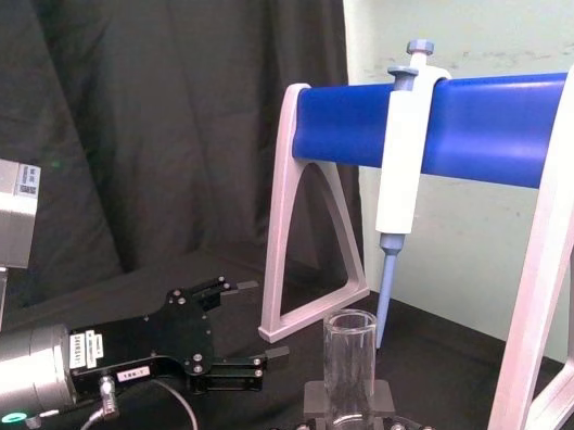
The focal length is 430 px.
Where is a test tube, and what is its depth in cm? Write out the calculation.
Position in the image: (356, 371)
Endpoints: (328, 395), (371, 395)
Span in the image = 371 - 328 = 43 px
Physical span: about 1.5 cm
Distance from the camera = focal length * physical span / span in the image = 430 * 1.5 / 43 = 15.0 cm
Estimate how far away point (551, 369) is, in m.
0.421
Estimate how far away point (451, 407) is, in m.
0.396
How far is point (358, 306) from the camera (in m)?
0.570
